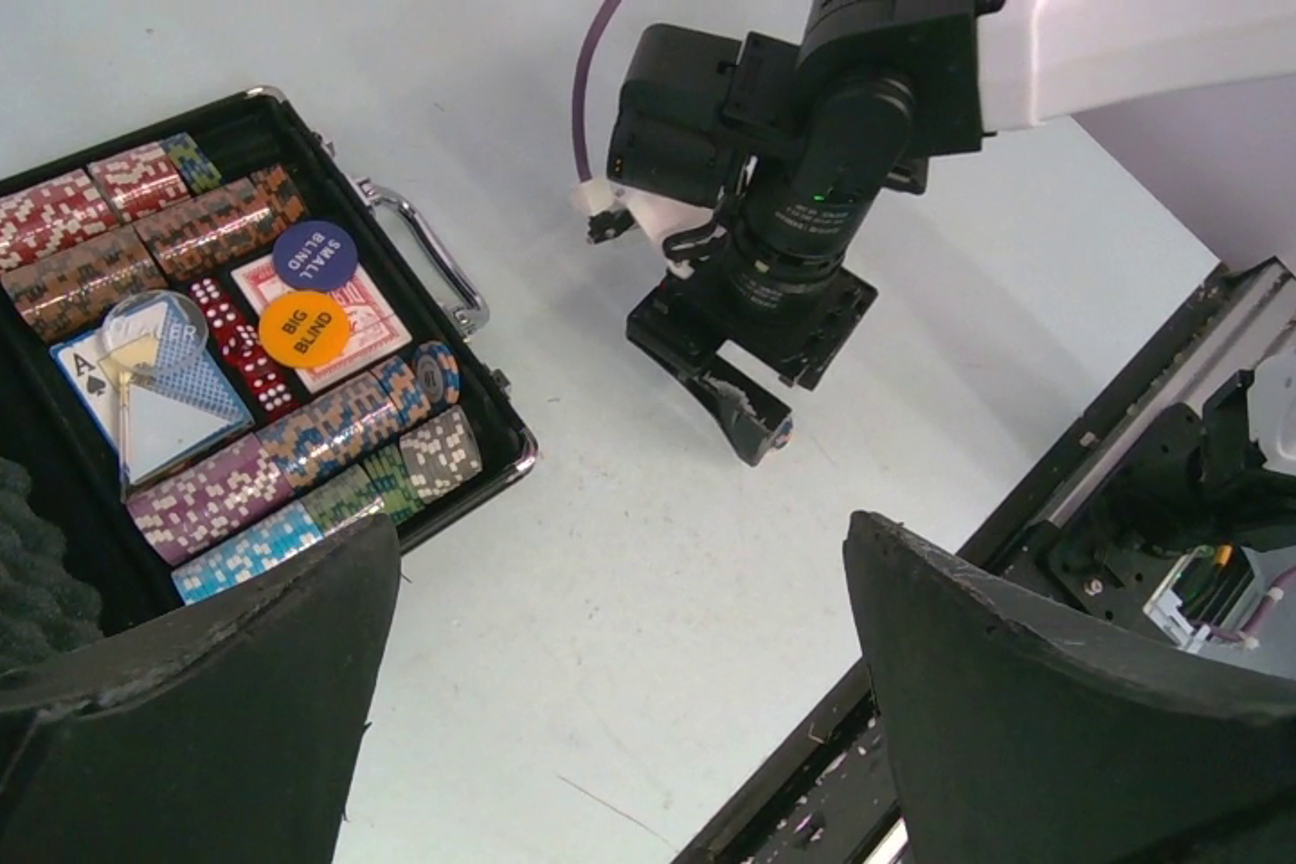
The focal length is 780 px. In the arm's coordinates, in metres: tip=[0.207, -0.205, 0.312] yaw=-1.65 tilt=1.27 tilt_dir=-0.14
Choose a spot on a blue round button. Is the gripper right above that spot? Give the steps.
Blue round button: at (314, 256)
Spot straight below the gripper: (511, 669)
Gap right in the image: about -0.131 m
Gap up in the image: about 0.228 m
Image right, in the arm's axes = (cos(yaw), sin(yaw)) = (cos(-1.65), sin(-1.65)) = (-0.079, -0.997)
Image up, in the arm's axes = (-sin(yaw), cos(yaw)) = (0.997, -0.079)
Move = gap right * image right + gap up * image up = -0.131 * (-0.079, -0.997) + 0.228 * (0.997, -0.079) = (0.238, 0.113) m
Goal = tip + move = (0.207, -0.205) + (0.238, 0.113) = (0.445, -0.092) m
Length of the move = sqrt(0.238^2 + 0.113^2) = 0.263 m
Lined up (within 0.02 m)? 0.263 >= 0.02, so no
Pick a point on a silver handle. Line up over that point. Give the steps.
Silver handle: at (468, 314)
Spot straight below the gripper: (511, 669)
Gap right in the image: about -0.040 m
Gap up in the image: about 0.209 m
Image right, in the arm's axes = (cos(yaw), sin(yaw)) = (cos(-1.65), sin(-1.65)) = (-0.079, -0.997)
Image up, in the arm's axes = (-sin(yaw), cos(yaw)) = (0.997, -0.079)
Move = gap right * image right + gap up * image up = -0.040 * (-0.079, -0.997) + 0.209 * (0.997, -0.079) = (0.212, 0.023) m
Goal = tip + move = (0.207, -0.205) + (0.212, 0.023) = (0.419, -0.182) m
Length of the move = sqrt(0.212^2 + 0.023^2) = 0.213 m
Lined up before the move (within 0.02 m)? 0.213 >= 0.02, so no
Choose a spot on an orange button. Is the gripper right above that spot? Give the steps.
Orange button: at (303, 323)
Spot straight below the gripper: (511, 669)
Gap right in the image: about -0.131 m
Gap up in the image: about 0.184 m
Image right, in the arm's axes = (cos(yaw), sin(yaw)) = (cos(-1.65), sin(-1.65)) = (-0.079, -0.997)
Image up, in the arm's axes = (-sin(yaw), cos(yaw)) = (0.997, -0.079)
Move = gap right * image right + gap up * image up = -0.131 * (-0.079, -0.997) + 0.184 * (0.997, -0.079) = (0.194, 0.116) m
Goal = tip + move = (0.207, -0.205) + (0.194, 0.116) = (0.401, -0.089) m
Length of the move = sqrt(0.194^2 + 0.116^2) = 0.226 m
Lined up (within 0.02 m)? 0.226 >= 0.02, so no
